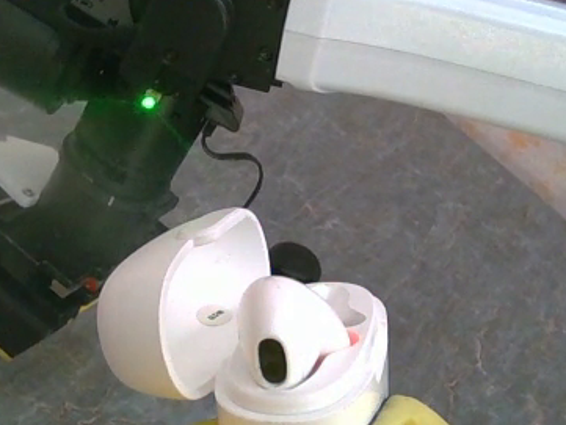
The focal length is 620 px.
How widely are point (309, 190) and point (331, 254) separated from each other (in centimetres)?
9.2

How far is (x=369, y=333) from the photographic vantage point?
0.089 metres

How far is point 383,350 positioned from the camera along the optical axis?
3.46 inches

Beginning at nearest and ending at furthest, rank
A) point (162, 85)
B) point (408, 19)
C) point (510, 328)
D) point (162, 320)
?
point (162, 320) < point (408, 19) < point (162, 85) < point (510, 328)

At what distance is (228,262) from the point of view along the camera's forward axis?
99 millimetres

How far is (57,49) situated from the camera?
0.278 meters

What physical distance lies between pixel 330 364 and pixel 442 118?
855 millimetres

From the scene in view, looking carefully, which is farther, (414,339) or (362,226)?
(362,226)

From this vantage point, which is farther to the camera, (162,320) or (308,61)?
(308,61)

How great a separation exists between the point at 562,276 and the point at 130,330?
69.7 cm

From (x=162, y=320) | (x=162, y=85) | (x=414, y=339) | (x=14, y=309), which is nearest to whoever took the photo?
(x=162, y=320)

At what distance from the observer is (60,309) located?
325 millimetres

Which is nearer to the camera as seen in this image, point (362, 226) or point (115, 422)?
point (115, 422)

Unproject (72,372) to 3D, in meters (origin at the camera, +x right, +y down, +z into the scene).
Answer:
(-0.137, 0.104, 0.400)

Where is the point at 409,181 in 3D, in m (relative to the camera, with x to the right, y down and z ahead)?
(0.150, -0.037, 0.729)

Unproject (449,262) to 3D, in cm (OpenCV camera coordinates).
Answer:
(17.1, 5.2, 63.4)

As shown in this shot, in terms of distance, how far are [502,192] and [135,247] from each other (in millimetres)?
577

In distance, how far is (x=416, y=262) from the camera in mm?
614

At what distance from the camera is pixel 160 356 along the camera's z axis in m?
0.076

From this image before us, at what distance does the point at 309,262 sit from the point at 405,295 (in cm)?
10.5

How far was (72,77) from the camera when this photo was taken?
289mm

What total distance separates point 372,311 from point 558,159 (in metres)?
0.835

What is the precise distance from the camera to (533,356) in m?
0.571
